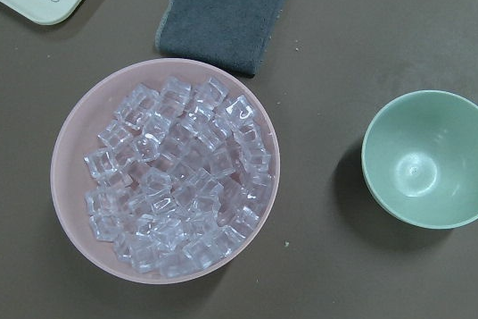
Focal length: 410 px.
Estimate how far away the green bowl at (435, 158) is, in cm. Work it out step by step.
True span ≈ 13.2 cm
Opposite edges: (434, 90), (434, 228)
Apparent span = 228 - 90 = 138 px
Depth = focal length * true span / apparent span = 410 * 13.2 / 138 = 39.2 cm
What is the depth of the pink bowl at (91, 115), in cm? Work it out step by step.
True span ≈ 19.5 cm
Opposite edges: (51, 171), (279, 171)
Apparent span = 279 - 51 = 228 px
Depth = focal length * true span / apparent span = 410 * 19.5 / 228 = 35.1 cm
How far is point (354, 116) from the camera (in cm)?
45.4
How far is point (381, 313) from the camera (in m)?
0.41
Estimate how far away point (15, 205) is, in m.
0.45
